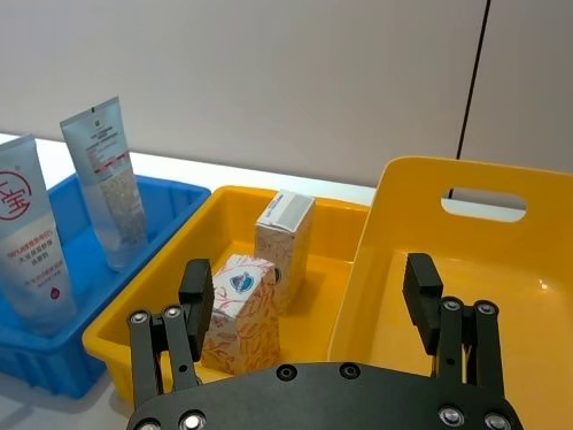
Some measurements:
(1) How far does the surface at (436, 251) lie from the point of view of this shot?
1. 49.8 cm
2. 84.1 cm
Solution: 1. 49.8 cm
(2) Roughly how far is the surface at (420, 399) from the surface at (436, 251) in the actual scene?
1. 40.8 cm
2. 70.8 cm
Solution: 1. 40.8 cm
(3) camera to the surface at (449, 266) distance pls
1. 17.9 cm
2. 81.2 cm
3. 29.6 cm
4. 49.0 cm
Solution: 4. 49.0 cm
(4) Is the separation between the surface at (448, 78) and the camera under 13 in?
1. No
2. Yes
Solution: 1. No
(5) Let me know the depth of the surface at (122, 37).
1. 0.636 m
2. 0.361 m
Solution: 1. 0.636 m
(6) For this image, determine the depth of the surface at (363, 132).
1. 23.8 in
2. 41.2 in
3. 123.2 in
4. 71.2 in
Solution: 1. 23.8 in
